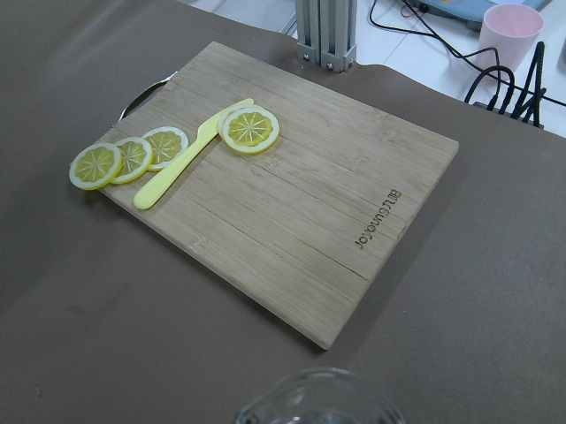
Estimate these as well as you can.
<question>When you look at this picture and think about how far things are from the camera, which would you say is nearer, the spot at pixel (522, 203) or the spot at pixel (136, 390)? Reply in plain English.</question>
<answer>The spot at pixel (136, 390).</answer>
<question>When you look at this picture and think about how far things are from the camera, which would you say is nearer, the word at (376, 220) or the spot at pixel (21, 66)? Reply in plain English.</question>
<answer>The word at (376, 220).</answer>
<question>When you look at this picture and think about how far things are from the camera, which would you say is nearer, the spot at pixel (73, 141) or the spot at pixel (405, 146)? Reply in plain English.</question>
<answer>The spot at pixel (405, 146).</answer>
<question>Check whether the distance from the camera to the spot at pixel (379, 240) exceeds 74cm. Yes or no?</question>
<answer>no</answer>
